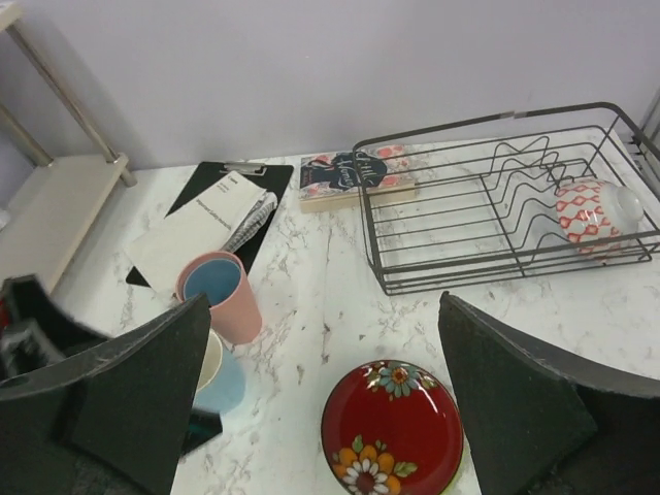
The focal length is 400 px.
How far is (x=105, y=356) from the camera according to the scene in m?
0.090

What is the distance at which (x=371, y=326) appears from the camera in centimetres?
56.3

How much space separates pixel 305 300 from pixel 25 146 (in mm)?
663

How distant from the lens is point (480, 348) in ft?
0.358

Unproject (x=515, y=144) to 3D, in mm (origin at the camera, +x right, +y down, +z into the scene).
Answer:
(344, -191, 737)

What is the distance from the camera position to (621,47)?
0.613 m

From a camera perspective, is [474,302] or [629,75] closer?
[474,302]

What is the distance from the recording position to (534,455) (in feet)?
0.266

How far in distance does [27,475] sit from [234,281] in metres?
0.491

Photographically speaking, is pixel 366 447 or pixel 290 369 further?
pixel 290 369

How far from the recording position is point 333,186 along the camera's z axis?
70.6 centimetres

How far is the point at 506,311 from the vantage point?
1.784 ft

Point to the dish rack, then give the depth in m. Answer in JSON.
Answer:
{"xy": [505, 197], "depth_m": 0.664}

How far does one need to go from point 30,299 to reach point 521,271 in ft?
1.860

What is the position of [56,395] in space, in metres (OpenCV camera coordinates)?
(-0.045, 0.024, 0.066)

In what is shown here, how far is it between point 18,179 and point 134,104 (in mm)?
294

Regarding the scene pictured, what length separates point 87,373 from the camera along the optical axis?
0.079 meters

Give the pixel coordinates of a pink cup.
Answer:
(222, 294)

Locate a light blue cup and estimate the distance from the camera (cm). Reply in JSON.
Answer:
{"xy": [222, 385], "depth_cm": 45.7}

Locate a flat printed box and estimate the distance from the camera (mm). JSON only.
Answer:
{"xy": [353, 176], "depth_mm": 712}

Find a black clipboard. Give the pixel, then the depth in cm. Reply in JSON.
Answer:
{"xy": [203, 182], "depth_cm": 80.9}

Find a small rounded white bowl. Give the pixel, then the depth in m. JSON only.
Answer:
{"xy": [597, 211], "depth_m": 0.494}

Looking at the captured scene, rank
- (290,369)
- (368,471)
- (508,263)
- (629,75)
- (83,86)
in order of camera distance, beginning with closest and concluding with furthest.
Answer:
(368,471)
(290,369)
(508,263)
(629,75)
(83,86)
